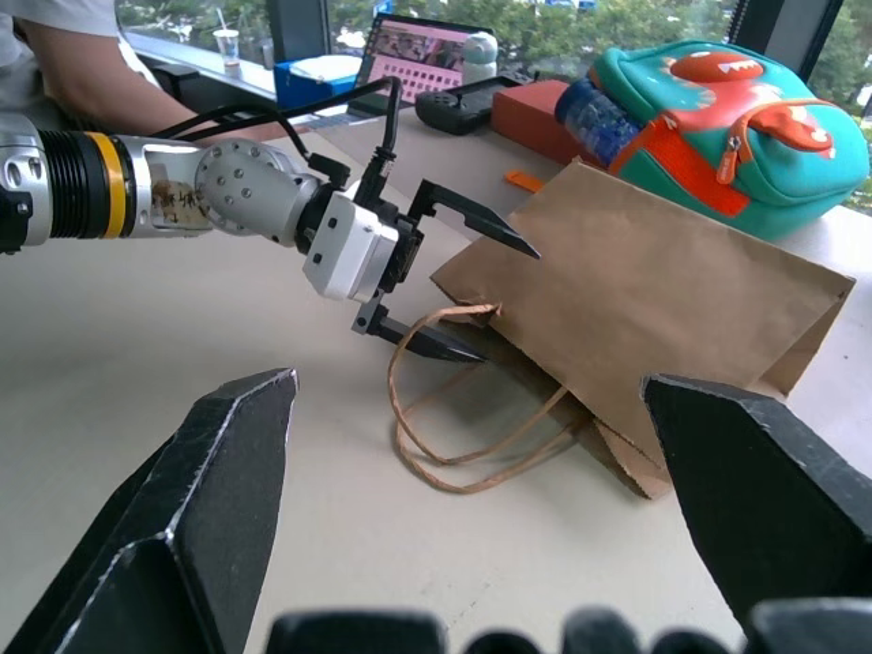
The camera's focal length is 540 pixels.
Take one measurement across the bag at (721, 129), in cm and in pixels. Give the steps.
Physical size ≈ 27.5 cm
Endpoints: (588, 72), (853, 187)
Size in the image = √((853 - 588)² + (187 - 72)²) = 289 px
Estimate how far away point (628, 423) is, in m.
0.307
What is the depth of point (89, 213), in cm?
28.2
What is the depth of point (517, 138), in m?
0.704
